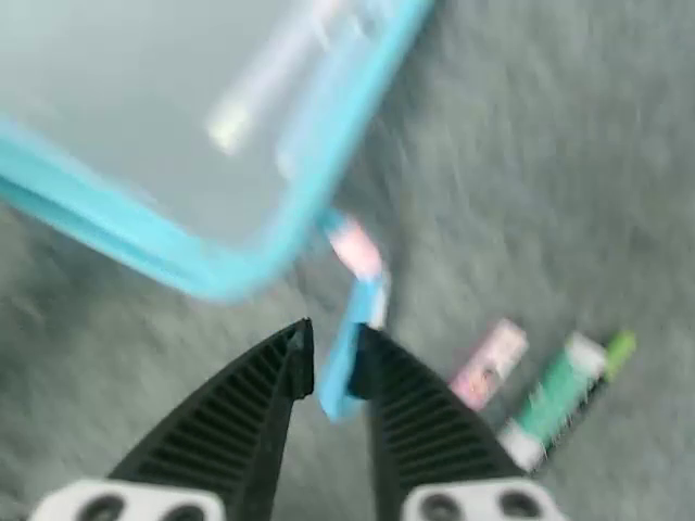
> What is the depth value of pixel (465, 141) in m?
0.256 metres
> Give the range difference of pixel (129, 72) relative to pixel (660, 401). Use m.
-0.055 metres
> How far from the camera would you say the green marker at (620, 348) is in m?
0.277 metres
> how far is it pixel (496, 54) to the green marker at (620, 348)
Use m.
0.175 metres
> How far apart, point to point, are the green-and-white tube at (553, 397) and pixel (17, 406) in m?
0.287 metres
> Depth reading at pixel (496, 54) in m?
0.252 metres
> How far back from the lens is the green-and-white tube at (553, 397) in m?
0.264 metres
